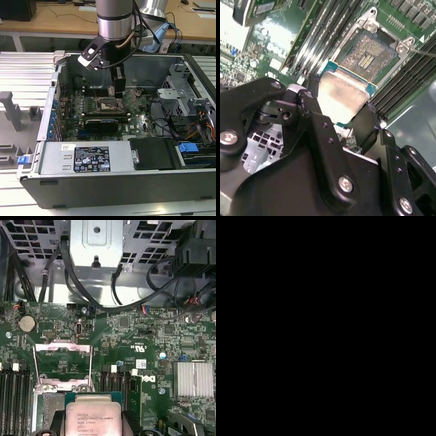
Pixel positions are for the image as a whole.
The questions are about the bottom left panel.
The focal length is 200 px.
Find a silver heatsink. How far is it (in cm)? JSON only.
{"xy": [193, 378], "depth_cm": 24.0}
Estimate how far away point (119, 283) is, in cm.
27.6
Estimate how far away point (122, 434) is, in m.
0.151
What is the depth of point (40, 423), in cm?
23.9
